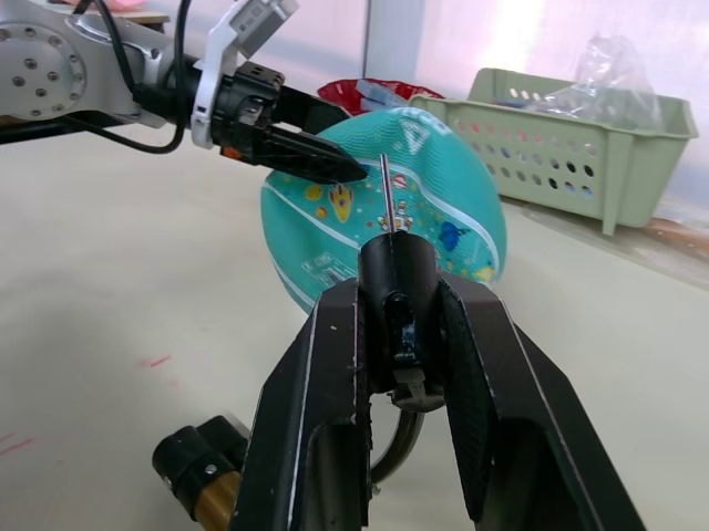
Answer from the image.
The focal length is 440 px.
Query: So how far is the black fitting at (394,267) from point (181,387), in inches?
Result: About 9.8 inches.
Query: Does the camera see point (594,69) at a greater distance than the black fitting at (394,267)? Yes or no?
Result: Yes.
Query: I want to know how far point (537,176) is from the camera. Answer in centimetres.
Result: About 48.3 centimetres.
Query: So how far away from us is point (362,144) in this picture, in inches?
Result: About 11.5 inches.
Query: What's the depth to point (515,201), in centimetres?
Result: About 52.5 centimetres.
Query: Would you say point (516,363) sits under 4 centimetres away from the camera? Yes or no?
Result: No.
